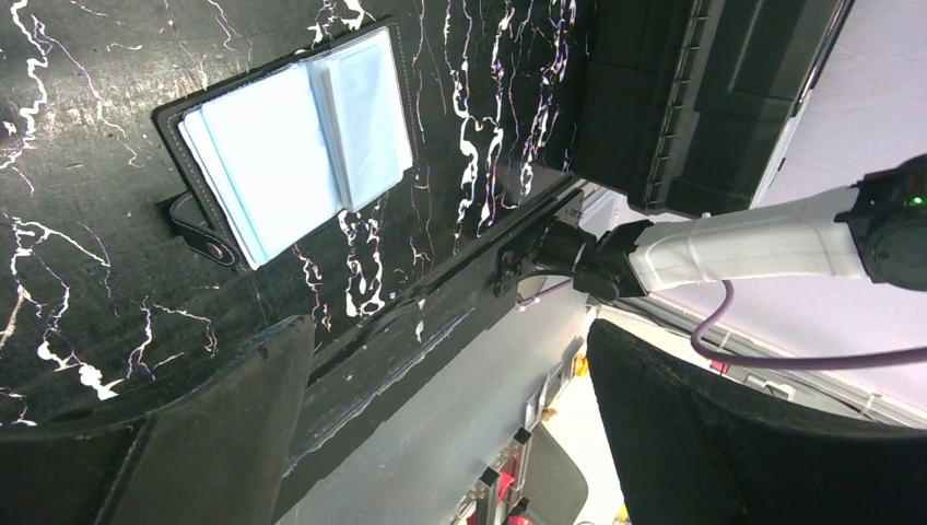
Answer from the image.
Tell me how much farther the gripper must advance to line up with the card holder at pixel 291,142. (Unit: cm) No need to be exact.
Something like 14 cm.

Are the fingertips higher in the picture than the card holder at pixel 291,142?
No.

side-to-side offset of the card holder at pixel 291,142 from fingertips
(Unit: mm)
It's 90 mm to the left.

